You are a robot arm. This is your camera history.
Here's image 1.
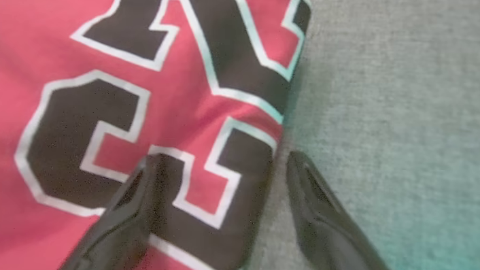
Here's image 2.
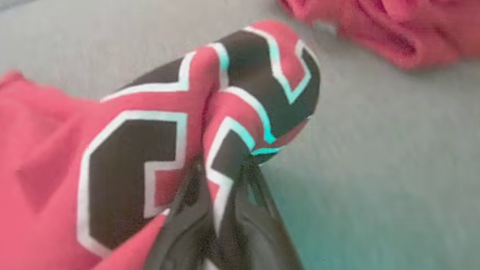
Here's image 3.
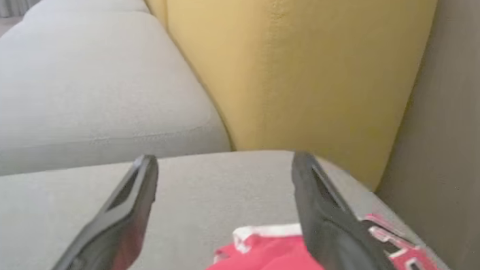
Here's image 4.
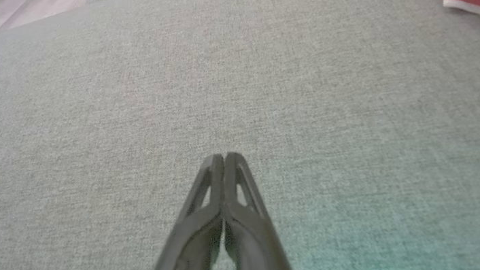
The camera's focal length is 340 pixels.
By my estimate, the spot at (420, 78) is 0.162 m from the camera.
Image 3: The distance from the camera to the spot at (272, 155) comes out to 0.422 m.
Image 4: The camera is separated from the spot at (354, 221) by 0.123 m.
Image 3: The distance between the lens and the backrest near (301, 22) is 0.478 m.
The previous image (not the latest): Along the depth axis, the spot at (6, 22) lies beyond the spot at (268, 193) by 2.313 m.
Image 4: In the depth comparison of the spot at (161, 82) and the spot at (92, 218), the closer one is the spot at (92, 218).
